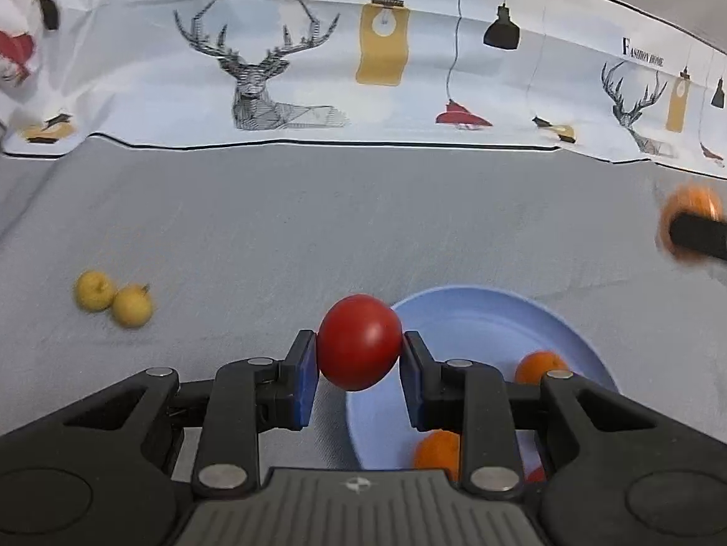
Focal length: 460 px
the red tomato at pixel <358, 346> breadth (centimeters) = 2.7
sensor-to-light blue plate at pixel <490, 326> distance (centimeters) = 32.7
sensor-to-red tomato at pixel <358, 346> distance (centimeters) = 14.1
